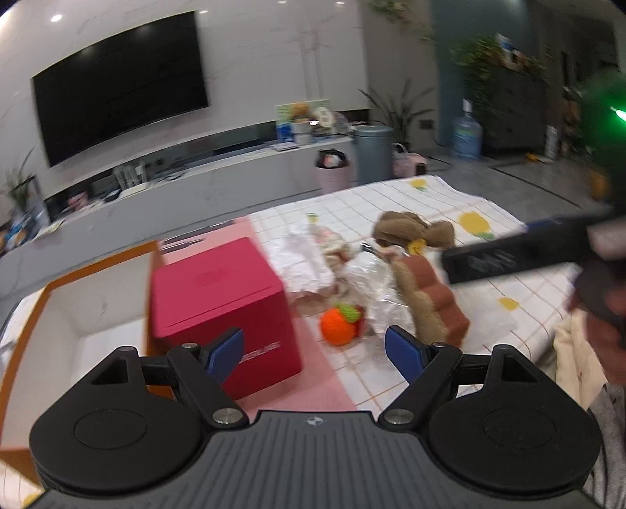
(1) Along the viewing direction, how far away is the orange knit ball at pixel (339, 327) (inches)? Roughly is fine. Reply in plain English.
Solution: From the viewpoint of this photo, the orange knit ball at pixel (339, 327) is 13 inches away.
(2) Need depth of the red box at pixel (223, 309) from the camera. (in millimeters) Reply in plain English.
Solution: The red box at pixel (223, 309) has a depth from the camera of 228 millimeters.
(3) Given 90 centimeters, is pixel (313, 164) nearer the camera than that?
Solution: no
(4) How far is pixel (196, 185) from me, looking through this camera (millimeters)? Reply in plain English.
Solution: The range from the camera to pixel (196, 185) is 1649 millimeters.
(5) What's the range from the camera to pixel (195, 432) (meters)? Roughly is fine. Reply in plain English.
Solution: Relative to the camera, pixel (195, 432) sits at a depth of 0.05 meters.
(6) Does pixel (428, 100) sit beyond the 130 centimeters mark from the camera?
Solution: yes
